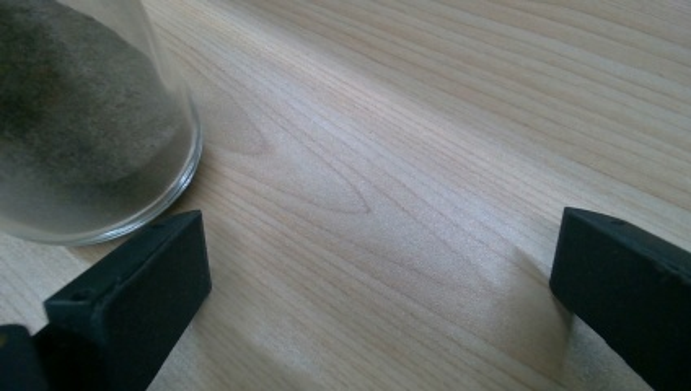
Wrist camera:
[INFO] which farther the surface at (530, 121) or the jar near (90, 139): the surface at (530, 121)
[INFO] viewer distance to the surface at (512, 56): 153 mm
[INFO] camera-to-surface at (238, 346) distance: 101 mm
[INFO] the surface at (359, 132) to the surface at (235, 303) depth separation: 28 mm
